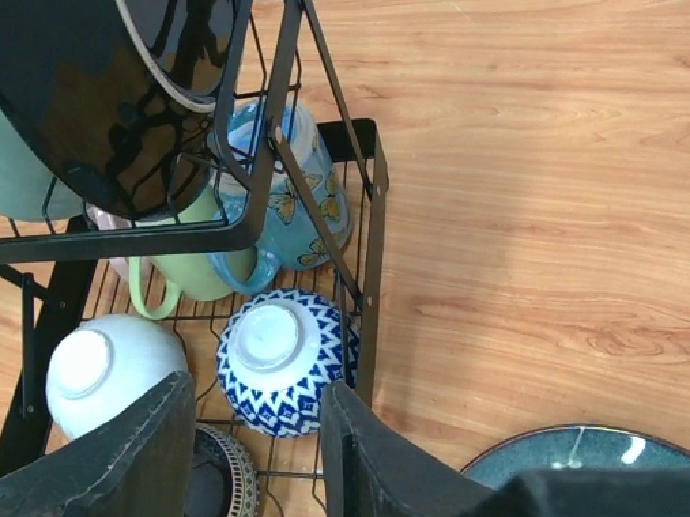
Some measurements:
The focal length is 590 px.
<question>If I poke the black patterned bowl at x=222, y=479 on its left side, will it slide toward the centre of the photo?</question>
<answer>Yes.</answer>
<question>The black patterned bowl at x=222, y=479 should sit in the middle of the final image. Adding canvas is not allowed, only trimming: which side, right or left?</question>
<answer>Right.</answer>
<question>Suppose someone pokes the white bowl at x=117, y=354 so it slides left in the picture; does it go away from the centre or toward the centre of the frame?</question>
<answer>Away from the centre.</answer>
